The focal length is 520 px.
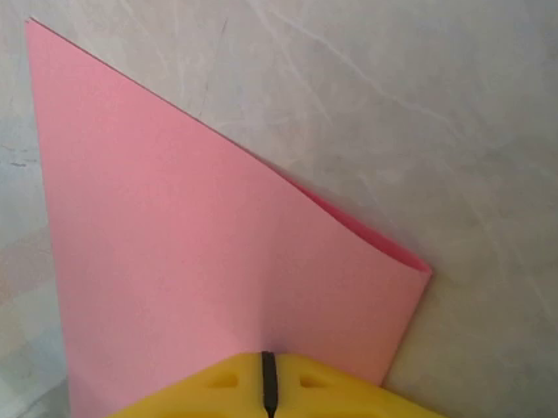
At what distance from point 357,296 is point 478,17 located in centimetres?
4.0

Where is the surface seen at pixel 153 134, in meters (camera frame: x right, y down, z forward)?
(-0.022, -0.013, 0.091)

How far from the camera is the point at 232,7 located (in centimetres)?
6.8

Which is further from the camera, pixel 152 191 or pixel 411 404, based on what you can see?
pixel 152 191

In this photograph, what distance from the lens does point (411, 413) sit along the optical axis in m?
0.07

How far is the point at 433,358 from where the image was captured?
0.07 meters

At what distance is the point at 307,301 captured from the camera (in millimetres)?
81

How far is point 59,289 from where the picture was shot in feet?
0.50

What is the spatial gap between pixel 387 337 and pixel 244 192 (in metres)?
0.03

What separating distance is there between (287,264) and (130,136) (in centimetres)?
3.9

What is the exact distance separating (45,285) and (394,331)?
0.12 meters

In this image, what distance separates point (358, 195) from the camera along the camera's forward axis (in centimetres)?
6.7

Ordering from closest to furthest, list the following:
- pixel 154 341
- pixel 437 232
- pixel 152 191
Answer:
pixel 437 232, pixel 152 191, pixel 154 341

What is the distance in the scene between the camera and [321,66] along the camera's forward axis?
63 millimetres

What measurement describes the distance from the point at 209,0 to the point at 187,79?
1.4cm

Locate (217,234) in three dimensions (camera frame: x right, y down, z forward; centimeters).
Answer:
(-1.1, 0.4, 9.0)

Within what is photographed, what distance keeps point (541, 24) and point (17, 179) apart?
13.5 centimetres

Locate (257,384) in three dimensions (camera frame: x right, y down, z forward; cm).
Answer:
(-0.3, 2.6, 7.8)

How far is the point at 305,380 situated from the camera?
8.1 cm

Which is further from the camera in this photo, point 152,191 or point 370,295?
point 152,191

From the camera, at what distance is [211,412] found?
7.1 cm

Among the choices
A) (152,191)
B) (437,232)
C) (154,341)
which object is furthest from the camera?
(154,341)
